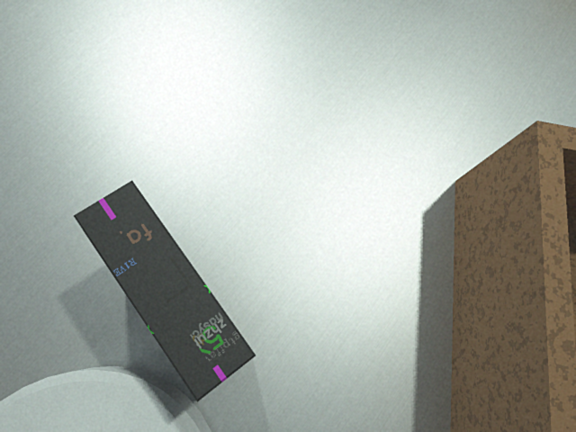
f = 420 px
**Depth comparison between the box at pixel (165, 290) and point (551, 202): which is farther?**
point (551, 202)

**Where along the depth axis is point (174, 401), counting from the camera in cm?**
18.0 cm

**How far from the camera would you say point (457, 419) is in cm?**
21.3 cm

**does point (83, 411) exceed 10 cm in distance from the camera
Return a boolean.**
true

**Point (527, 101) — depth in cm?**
28.3 cm

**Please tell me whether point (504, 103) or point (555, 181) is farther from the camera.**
point (504, 103)

